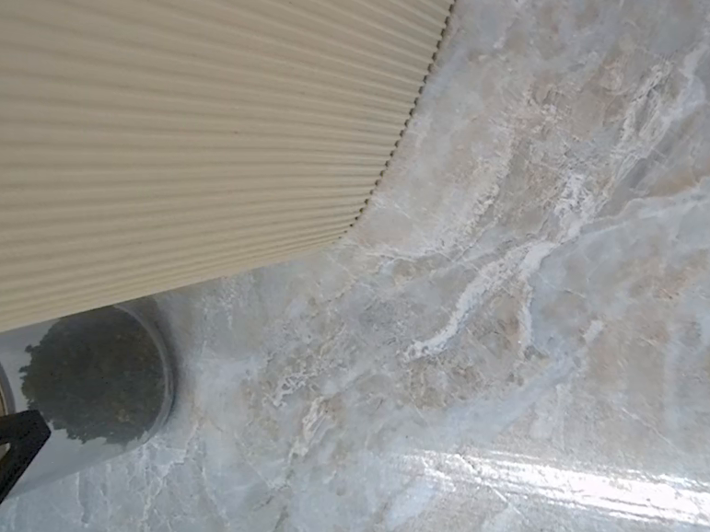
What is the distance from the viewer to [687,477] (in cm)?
23.2

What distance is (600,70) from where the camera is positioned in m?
0.24

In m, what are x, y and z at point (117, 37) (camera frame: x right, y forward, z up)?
(-0.054, 0.170, 0.052)

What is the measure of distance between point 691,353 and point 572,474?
0.07 m

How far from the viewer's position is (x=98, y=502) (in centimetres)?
46.7

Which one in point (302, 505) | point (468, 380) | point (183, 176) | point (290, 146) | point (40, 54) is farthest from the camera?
point (302, 505)

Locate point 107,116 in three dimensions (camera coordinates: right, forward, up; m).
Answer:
(-0.060, 0.180, 0.036)

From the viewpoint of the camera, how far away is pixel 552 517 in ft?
0.89

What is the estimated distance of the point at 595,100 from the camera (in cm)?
24.2

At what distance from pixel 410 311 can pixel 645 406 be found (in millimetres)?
119

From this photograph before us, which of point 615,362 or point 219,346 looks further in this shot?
point 219,346

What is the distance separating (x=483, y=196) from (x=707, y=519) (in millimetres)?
161

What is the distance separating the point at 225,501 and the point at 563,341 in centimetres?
23.1

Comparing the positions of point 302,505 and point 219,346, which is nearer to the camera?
point 302,505

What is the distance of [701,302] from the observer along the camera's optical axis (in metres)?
0.22

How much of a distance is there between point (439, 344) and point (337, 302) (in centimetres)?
6.2

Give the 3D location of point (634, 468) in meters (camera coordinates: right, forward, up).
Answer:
(0.119, 0.246, -0.082)

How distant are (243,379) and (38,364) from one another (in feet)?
0.31

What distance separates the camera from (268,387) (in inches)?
14.46

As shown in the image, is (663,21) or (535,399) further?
(535,399)

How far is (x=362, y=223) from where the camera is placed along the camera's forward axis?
12.56 inches

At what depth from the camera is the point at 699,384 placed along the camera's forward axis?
0.23 metres

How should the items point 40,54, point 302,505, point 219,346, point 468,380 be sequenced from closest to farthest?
point 40,54 → point 468,380 → point 302,505 → point 219,346
